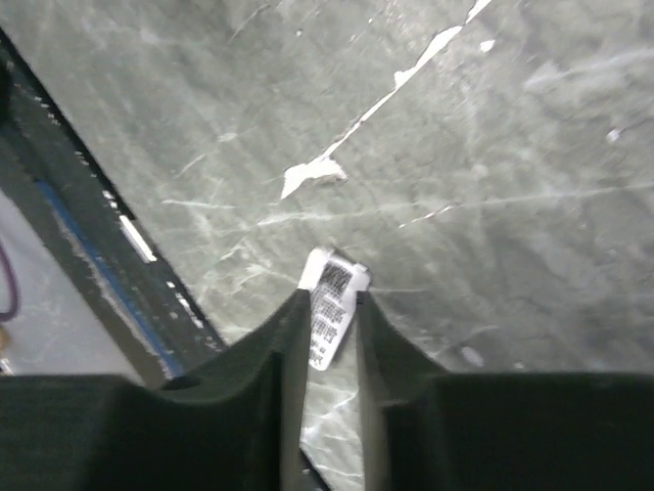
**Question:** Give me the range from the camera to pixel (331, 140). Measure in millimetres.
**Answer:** 146 mm

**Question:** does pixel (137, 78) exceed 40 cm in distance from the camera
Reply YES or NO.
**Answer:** NO

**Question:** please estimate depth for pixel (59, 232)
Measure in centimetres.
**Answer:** 30.4 cm

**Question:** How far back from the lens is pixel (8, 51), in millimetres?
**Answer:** 252 mm

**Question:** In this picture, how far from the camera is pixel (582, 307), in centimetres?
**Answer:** 11.9 cm

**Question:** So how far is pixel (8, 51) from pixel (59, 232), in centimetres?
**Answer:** 11.2 cm

